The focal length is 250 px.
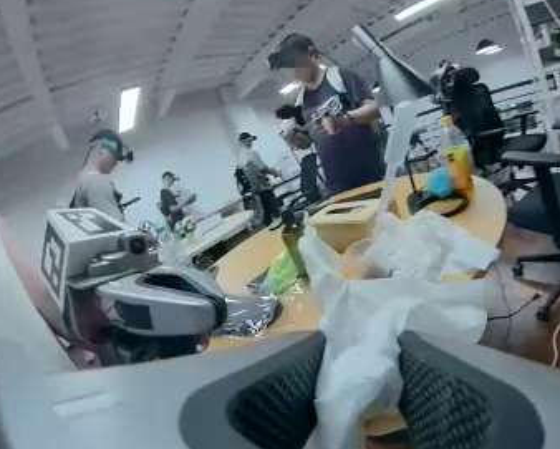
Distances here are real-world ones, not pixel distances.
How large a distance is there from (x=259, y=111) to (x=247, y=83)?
0.652m

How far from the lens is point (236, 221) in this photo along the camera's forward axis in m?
1.893

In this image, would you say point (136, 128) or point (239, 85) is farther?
point (239, 85)

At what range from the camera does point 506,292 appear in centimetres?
92.7

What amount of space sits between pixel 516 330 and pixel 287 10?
14.717 feet

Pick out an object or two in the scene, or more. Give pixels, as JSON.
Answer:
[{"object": "white tissue", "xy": [357, 327]}]

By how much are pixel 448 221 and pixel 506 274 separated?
1.224 m

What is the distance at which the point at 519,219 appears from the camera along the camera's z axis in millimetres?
720

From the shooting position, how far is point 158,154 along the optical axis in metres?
4.123

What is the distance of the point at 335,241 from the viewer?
22.57 inches

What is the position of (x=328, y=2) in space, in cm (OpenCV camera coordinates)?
(45.6, -308.9, 272.7)

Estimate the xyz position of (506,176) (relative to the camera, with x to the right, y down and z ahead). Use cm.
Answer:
(201.9, -43.9, 161.8)

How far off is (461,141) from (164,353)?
2.322 feet

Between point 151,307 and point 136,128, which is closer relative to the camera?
point 151,307

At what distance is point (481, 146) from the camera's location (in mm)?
1586

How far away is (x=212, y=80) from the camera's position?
14.791 ft

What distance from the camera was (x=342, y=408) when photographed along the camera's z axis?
0.286ft
